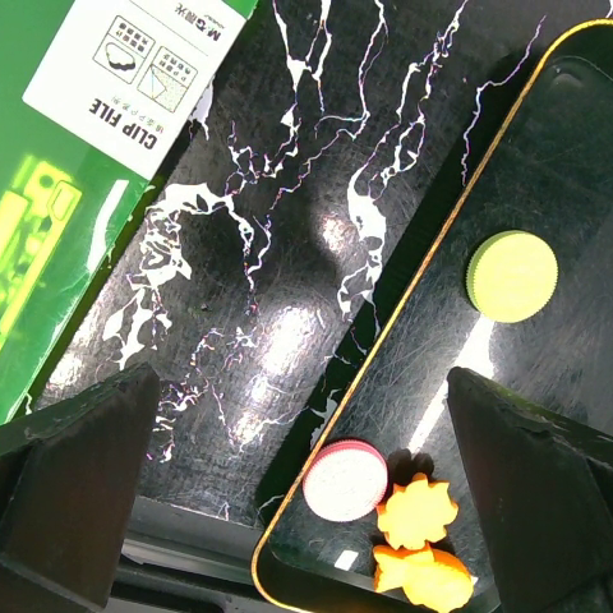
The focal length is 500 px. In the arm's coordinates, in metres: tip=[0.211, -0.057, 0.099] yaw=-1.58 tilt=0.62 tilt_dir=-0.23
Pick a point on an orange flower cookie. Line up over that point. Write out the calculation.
Orange flower cookie: pixel (414, 517)
Spot straight below the gripper: (277, 302)
Gap right in the image ~ 0.070 m
Gap up in the image ~ -0.114 m
Image right, in the arm's axes = (cos(yaw), sin(yaw)) = (cos(-1.58), sin(-1.58)) = (-0.009, -1.000)
Image up, in the arm's axes = (-sin(yaw), cos(yaw)) = (1.000, -0.009)
Move = gap right * image right + gap up * image up = 0.070 * (-0.009, -1.000) + (-0.114) * (1.000, -0.009) = (-0.115, -0.069) m
Goal = tip + move = (0.211, -0.057) + (-0.115, -0.069) = (0.096, -0.126) m
Length of the move = sqrt((-0.115)**2 + (-0.069)**2) = 0.134 m
Lined up before the move (within 0.02 m)? 0.134 >= 0.02, so no
